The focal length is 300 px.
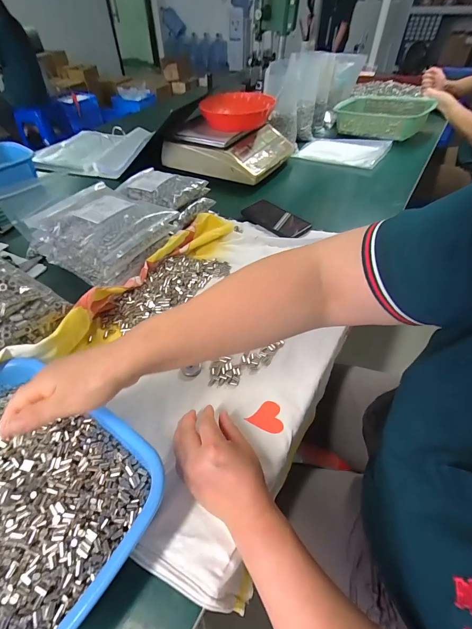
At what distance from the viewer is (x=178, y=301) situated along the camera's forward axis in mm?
548

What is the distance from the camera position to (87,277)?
574mm

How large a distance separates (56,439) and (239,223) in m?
0.586

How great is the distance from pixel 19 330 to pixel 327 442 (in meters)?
0.590

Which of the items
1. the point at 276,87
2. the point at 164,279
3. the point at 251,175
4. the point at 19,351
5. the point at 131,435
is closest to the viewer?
the point at 131,435

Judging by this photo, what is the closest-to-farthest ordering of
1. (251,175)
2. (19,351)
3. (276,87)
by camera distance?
(19,351) → (251,175) → (276,87)

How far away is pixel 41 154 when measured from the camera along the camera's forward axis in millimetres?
1051

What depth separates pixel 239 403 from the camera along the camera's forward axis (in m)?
0.408

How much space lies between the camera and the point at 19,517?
26.7 centimetres

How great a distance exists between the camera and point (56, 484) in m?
0.288

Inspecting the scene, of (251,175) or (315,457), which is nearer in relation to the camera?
(315,457)

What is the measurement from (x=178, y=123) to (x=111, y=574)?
3.189 ft

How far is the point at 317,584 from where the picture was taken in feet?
0.798

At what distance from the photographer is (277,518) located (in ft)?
0.914

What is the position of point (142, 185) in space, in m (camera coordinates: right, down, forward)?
(-0.204, -0.277, 0.666)

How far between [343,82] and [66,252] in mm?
1159

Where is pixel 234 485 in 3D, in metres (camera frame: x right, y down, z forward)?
(-0.002, 0.168, 0.285)

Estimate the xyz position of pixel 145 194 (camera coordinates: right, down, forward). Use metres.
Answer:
(-0.191, -0.251, 0.647)

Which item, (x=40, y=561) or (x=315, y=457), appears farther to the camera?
(x=315, y=457)

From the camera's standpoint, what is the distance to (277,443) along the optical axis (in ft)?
1.210

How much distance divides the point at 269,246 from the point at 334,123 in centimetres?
81.1

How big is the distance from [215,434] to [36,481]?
0.623 ft

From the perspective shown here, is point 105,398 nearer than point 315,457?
Yes
